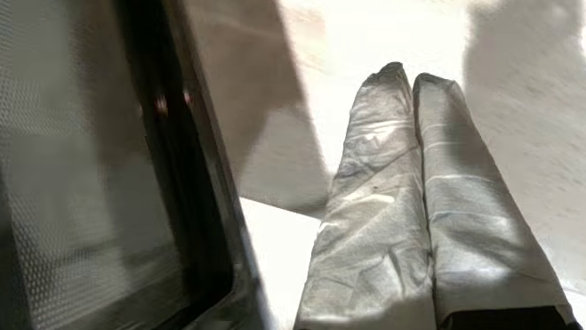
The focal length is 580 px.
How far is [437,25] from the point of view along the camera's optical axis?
396 millimetres

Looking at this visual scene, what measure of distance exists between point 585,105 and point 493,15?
0.088 meters

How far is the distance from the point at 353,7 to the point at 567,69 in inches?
6.13

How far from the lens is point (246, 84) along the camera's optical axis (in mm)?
419

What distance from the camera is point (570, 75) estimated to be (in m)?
0.380

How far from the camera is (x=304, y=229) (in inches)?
16.09

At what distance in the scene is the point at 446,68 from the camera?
1.291 ft

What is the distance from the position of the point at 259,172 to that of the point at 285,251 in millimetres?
58

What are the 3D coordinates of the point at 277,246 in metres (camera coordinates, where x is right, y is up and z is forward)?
(-0.009, -0.056, 0.413)

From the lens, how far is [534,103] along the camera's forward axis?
1.257ft

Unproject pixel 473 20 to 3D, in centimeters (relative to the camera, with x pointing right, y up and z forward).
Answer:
(12.7, 10.2, 39.2)

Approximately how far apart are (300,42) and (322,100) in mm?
45

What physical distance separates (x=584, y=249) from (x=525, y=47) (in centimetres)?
14.2

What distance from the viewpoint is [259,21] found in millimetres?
418

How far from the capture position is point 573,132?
379 millimetres

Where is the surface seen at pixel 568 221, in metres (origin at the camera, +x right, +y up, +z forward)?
(0.185, -0.038, 0.377)

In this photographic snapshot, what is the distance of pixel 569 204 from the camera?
0.377 meters

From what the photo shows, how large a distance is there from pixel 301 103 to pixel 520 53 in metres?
0.157
